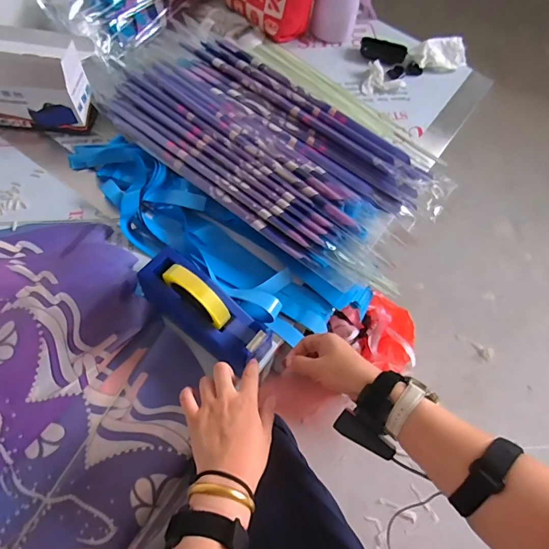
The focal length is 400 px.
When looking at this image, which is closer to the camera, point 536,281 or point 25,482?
point 25,482

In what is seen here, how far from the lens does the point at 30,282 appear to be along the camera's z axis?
63.9 cm

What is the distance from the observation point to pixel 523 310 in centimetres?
124.2

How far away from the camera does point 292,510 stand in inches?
17.61

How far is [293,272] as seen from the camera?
66.9cm

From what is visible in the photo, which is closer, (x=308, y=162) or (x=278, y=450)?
(x=278, y=450)

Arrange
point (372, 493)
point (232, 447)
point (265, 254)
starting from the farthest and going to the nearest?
point (372, 493), point (265, 254), point (232, 447)

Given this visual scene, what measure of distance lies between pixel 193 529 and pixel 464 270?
1148 millimetres

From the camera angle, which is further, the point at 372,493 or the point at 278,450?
the point at 372,493

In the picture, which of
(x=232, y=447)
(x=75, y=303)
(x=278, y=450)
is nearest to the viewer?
(x=232, y=447)

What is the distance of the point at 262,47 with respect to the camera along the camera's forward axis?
3.122 ft

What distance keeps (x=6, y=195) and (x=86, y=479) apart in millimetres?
514

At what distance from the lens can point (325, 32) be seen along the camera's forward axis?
3.229 feet

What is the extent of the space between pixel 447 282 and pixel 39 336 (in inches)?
42.29

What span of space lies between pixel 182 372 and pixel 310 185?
1.208 ft

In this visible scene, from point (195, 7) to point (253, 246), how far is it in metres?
0.689

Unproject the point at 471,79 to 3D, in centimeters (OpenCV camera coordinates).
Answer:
(48.8, -48.3, 98.2)

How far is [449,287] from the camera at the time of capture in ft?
3.951

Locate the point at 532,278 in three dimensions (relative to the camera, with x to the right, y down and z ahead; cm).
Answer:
(84.2, 1.4, 129.6)

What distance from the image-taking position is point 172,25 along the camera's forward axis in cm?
88.4

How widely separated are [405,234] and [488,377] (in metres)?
0.658

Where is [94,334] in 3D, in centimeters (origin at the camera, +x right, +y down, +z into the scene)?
(-26.6, 8.9, 58.6)

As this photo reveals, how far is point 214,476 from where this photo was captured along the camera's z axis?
1.235 feet
